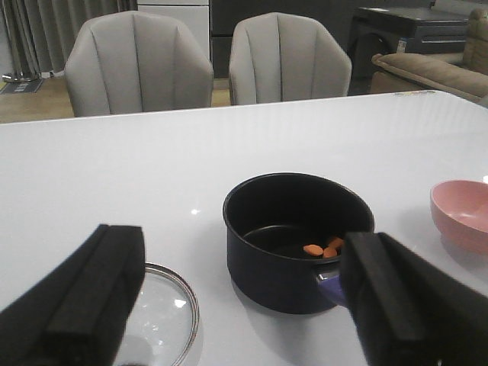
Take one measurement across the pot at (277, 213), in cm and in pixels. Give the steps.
Real size ≈ 17.0 cm
Edge pixels: (262, 304), (314, 176)
Size in the image = √((314 - 262)² + (304 - 176)²) = 138 px
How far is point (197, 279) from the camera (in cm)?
44.6
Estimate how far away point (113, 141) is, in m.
0.770
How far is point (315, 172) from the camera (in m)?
0.683
